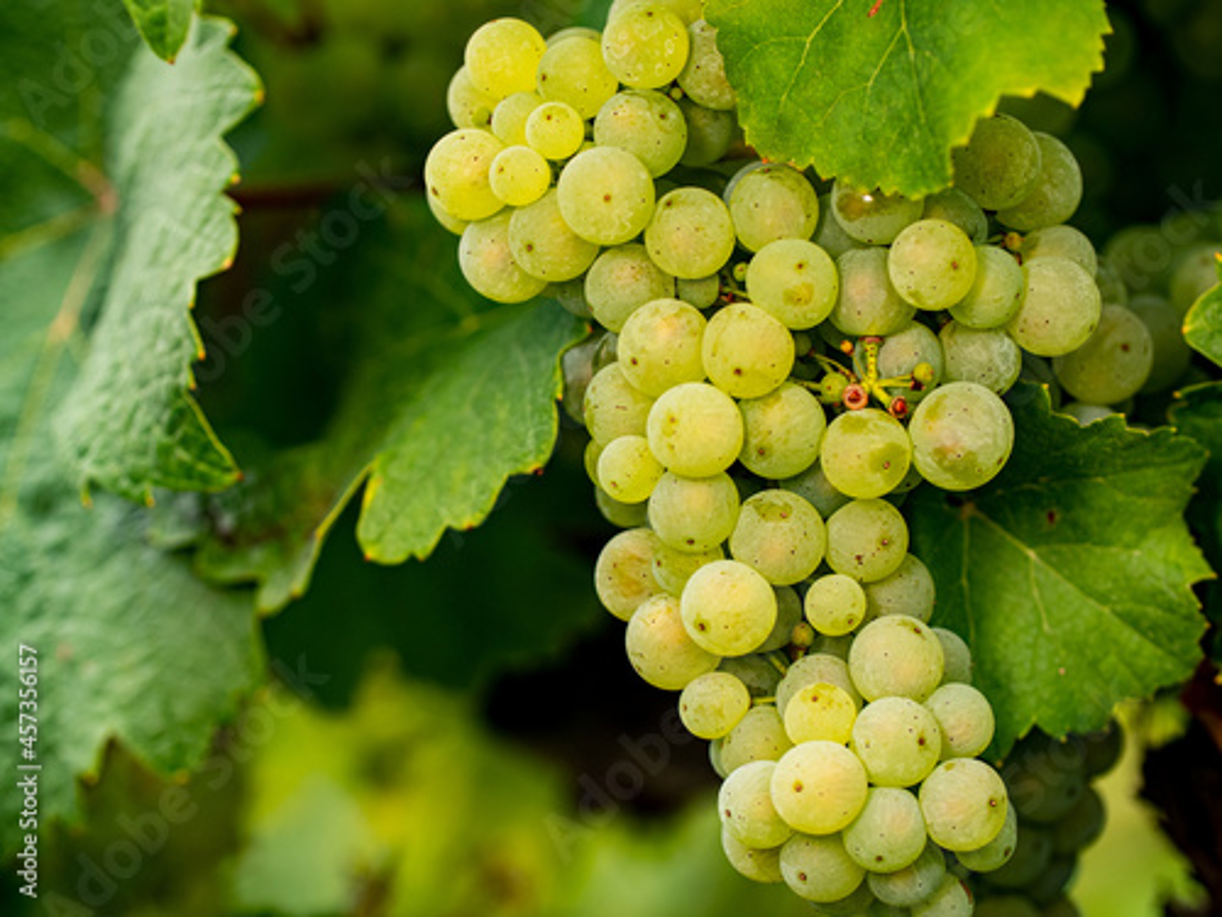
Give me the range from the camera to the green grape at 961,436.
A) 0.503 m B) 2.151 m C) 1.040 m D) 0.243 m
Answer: D
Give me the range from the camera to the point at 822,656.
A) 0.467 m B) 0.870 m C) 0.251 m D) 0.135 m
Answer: C
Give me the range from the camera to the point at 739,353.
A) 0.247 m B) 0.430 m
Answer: A
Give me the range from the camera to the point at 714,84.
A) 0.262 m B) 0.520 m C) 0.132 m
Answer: A
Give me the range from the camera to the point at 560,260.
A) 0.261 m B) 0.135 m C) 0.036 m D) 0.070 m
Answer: A
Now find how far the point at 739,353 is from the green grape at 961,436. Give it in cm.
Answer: 3.2 cm
